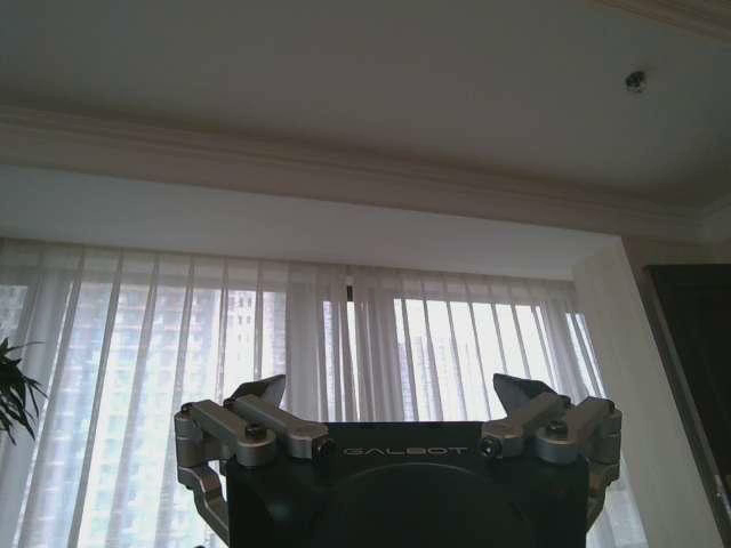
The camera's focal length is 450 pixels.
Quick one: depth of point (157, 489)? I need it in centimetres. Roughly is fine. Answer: ~210 centimetres
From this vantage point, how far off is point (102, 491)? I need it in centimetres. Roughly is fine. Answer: ~203 centimetres
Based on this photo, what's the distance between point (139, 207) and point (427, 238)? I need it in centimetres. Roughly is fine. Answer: ~140 centimetres
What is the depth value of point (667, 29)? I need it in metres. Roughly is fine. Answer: ~1.55 metres
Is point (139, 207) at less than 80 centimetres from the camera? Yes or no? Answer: no
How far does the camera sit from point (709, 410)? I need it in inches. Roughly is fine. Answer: ~79 inches
